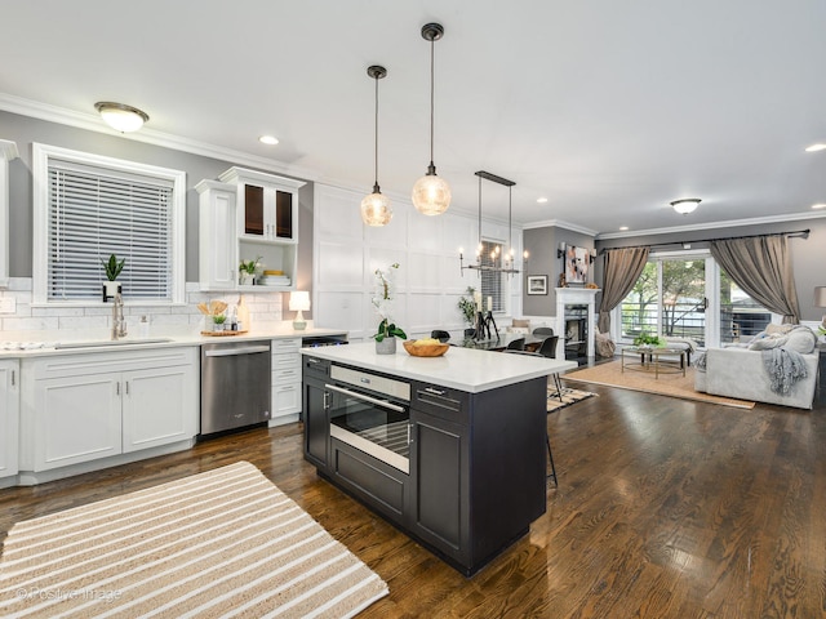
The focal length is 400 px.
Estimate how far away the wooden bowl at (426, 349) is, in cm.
256.8
